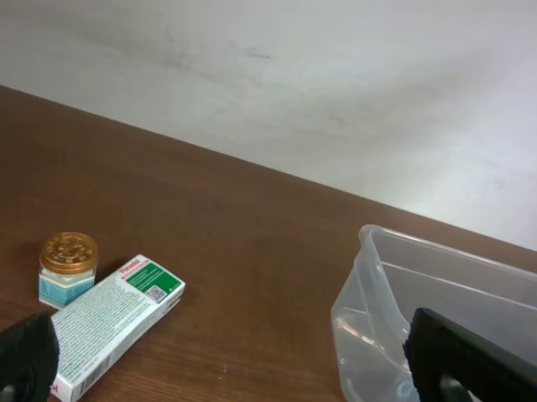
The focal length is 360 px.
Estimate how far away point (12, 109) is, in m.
0.552
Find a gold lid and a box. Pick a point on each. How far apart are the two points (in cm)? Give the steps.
Gold lid: at (69, 252), depth ≈ 26.5 cm
Box: at (102, 323), depth ≈ 24.8 cm
Difference across the image ≈ 5.5 cm
Depth difference = 26.5 - 24.8 = 1.7 cm
Straight-line distance = √(difference across the image² + depth difference²) = √(5.5² + 1.7²) = 5.8 cm
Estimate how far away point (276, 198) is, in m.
0.552
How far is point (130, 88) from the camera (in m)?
0.607
